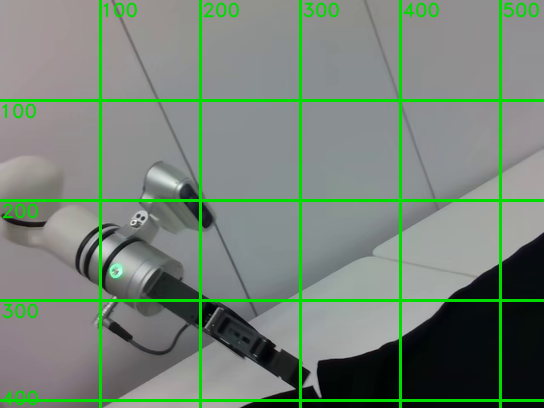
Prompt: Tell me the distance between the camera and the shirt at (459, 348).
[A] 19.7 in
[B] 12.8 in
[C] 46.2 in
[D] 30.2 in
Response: [A]

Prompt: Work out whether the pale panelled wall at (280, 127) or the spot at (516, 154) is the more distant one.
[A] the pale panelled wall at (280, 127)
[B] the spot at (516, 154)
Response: [B]

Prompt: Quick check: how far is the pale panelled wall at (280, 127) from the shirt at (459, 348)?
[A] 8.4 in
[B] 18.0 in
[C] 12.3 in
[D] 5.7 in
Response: [B]

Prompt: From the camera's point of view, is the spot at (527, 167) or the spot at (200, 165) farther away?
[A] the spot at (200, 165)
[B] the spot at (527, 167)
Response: [B]

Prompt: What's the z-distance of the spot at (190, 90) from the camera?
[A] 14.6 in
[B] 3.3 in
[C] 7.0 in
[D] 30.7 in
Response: [D]

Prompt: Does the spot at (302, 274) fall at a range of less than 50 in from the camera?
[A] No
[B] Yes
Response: [B]

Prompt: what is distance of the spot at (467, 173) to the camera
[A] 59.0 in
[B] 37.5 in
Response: [B]

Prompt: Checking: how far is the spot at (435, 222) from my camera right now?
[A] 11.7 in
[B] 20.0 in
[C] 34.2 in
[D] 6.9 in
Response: [C]

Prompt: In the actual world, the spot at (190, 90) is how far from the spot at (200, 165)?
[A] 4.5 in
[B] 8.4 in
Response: [A]

